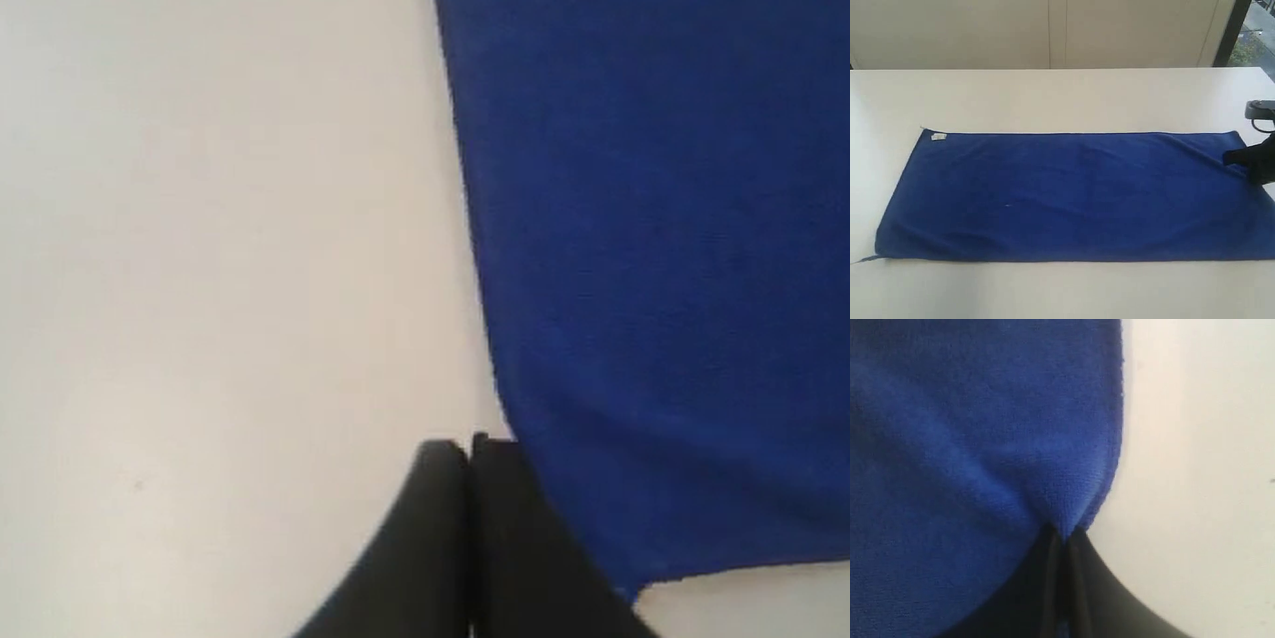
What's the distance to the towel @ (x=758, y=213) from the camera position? 337 mm, roughly.
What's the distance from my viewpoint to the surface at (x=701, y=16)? Roughly 356 mm from the viewpoint.
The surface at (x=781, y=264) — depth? Approximately 332 mm.
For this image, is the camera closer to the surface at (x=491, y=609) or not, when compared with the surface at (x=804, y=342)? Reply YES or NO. YES
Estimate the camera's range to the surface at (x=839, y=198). Somewhere near 337 mm.
